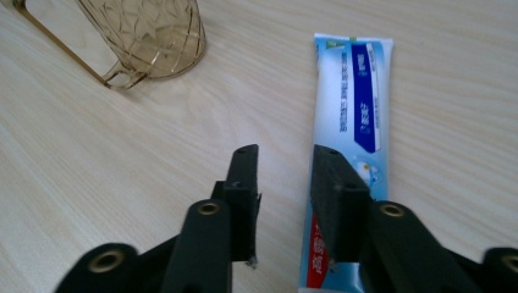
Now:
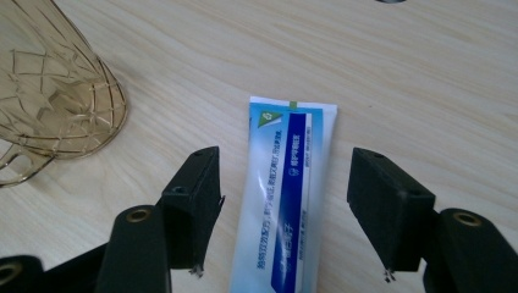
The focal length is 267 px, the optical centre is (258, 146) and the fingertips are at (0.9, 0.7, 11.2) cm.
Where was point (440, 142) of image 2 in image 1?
[491, 68]
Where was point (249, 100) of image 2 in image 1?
[314, 36]
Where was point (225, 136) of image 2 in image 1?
[292, 64]
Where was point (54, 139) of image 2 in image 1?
[148, 64]
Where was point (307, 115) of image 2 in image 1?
[367, 44]
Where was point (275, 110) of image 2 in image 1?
[338, 41]
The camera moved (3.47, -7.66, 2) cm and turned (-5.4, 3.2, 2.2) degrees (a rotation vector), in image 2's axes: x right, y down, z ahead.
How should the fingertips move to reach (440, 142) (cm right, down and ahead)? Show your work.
Match in image 1: (491, 68)
Lens distortion: small
With the camera's turn undone = (491, 68) rotated by (5.4, -3.2, -2.2) degrees = (470, 36)
Parallax in y = 36 - 142 = -106 px
Pixels from centre = 36 - 146 = -110 px
Depth = (focal length * move down - pixels from centre * move ahead) / parallax = (267 * (-7.66) - (-110) * 2) / (-106) = (-2045.22 - (-220)) / (-106) = -1825.22 / (-106) = 17.2 cm
Right of the camera = (x - centre x) * depth / focal length = (440 - 258) * 17.2 / 267 = 11.7 cm
Down from the camera = (y - centre y) * depth / focal length = (142 - 146) * 17.2 / 267 = -0.3 cm
From the fingertips = (right, down, depth) - fingertips = (11.7, -0.3, 17.2) - (0.9, 0.7, 11.2) = (10.8, -1.0, 6.0) cm
Would closing now pinch that exact spot? no
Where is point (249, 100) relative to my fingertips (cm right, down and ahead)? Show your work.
Match in image 1: (314, 36)
Lens distortion: small
With the camera's turn undone = (314, 36) rotated by (5.4, -3.2, -2.2) degrees = (296, 5)
Parallax in y = 5 - 100 = -95 px
Pixels from centre = 5 - 146 = -141 px
Depth = (focal length * move down - pixels from centre * move ahead) / parallax = (267 * (-7.66) - (-141) * 2) / (-95) = (-2045.22 - (-282)) / (-95) = -1763.22 / (-95) = 18.6 cm
Right of the camera = (x - centre x) * depth / focal length = (249 - 258) * 18.6 / 267 = -0.6 cm
Down from the camera = (y - centre y) * depth / focal length = (100 - 146) * 18.6 / 267 = -3.2 cm
From the fingertips = (right, down, depth) - fingertips = (-0.6, -3.2, 18.6) - (0.9, 0.7, 11.2) = (-1.5, -3.9, 7.4) cm
Would closing now pinch that exact spot? no
